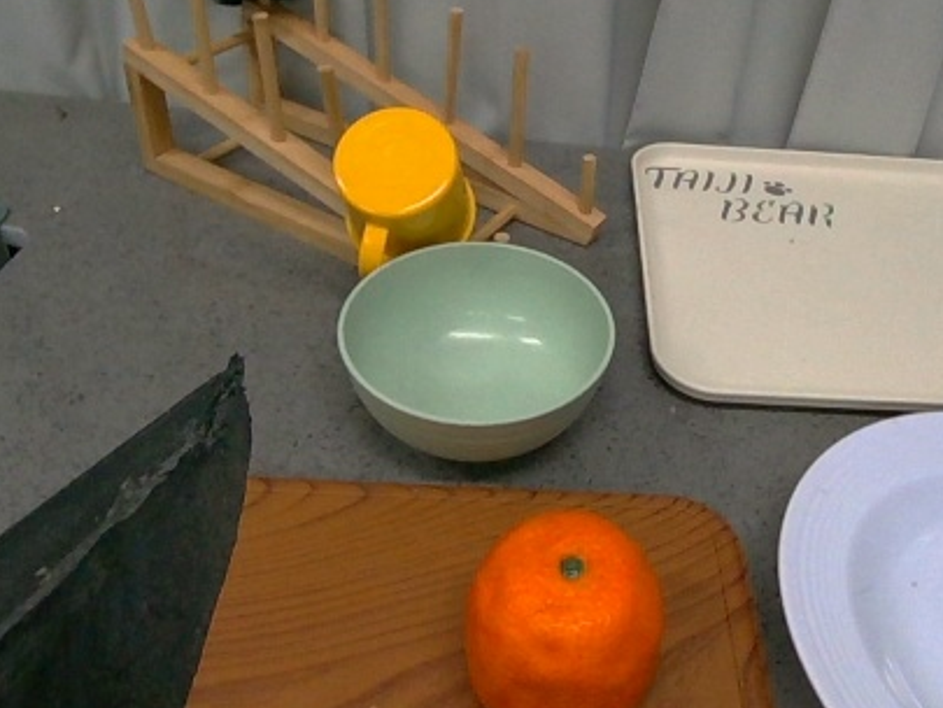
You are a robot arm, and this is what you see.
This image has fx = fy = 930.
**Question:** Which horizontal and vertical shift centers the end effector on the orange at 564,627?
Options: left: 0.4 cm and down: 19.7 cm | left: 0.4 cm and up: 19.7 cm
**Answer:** left: 0.4 cm and down: 19.7 cm

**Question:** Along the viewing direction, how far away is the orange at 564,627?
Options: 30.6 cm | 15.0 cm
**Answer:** 30.6 cm

